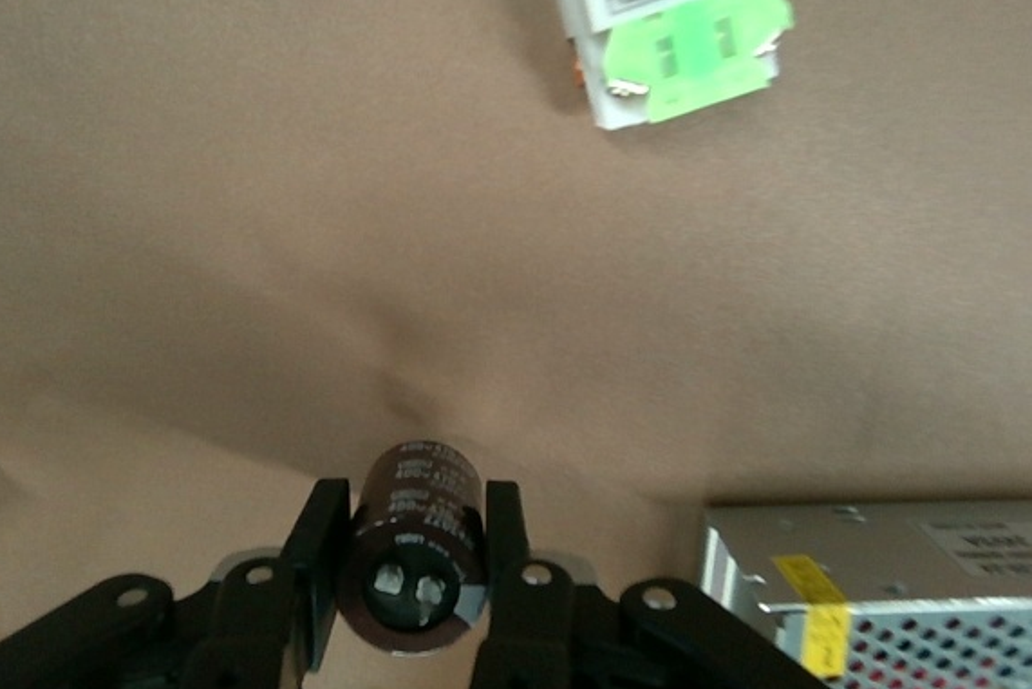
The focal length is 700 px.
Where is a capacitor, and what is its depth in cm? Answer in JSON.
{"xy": [420, 536], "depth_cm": 13.6}
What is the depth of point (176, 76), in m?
0.158
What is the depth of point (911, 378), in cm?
18.9
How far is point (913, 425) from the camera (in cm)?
19.3
